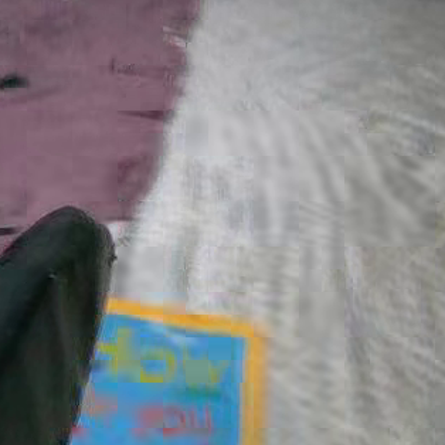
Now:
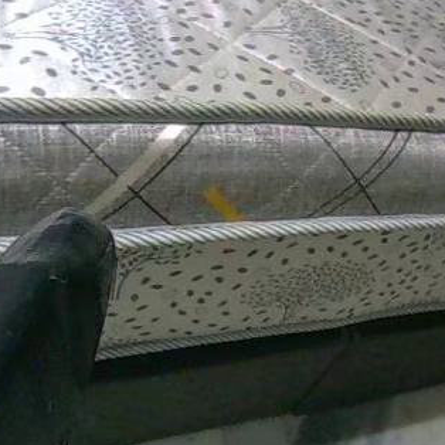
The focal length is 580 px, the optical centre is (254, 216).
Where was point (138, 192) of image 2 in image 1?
out of view
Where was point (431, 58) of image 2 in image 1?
out of view
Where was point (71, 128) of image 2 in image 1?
out of view
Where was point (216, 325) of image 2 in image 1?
out of view
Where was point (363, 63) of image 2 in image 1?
out of view
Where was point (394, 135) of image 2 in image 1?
out of view
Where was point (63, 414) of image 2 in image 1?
on the gripper
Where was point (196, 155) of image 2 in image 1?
out of view
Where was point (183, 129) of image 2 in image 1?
out of view
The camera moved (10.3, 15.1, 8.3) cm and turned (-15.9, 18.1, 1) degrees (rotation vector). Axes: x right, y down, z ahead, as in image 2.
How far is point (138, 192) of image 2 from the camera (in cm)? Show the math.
In image 1: out of view, so can't triangulate
Depth: about 31.7 cm
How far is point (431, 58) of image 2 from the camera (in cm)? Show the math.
In image 1: out of view, so can't triangulate
Depth: about 45.1 cm
